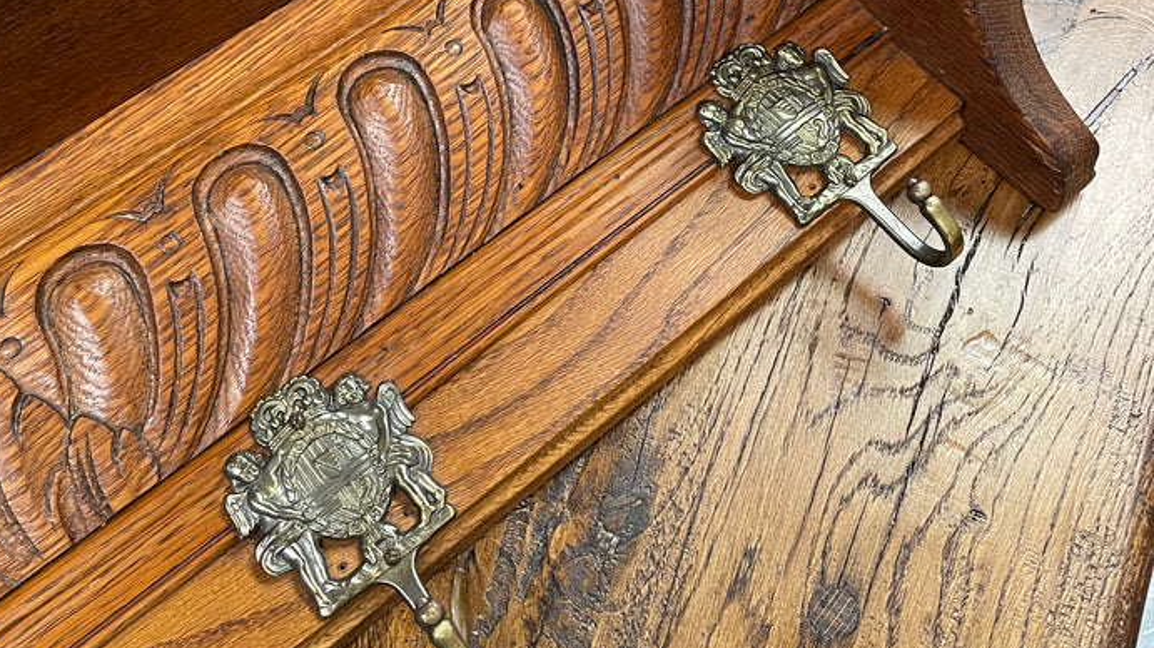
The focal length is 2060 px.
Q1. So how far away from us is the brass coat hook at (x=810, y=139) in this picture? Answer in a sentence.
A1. The photo places the brass coat hook at (x=810, y=139) at a depth of 0.758 m.

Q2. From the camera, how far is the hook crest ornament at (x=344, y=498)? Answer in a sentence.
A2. The camera is separated from the hook crest ornament at (x=344, y=498) by 0.675 m.

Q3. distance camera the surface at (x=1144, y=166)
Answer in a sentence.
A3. The photo places the surface at (x=1144, y=166) at a depth of 0.782 m.

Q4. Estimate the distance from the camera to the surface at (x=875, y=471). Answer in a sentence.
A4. The range from the camera to the surface at (x=875, y=471) is 0.713 m.

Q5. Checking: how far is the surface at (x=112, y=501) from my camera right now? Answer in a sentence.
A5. Relative to the camera, the surface at (x=112, y=501) sits at a depth of 0.669 m.

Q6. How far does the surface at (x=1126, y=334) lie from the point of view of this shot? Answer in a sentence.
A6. Judging by eye, the surface at (x=1126, y=334) is 0.739 m from the camera.

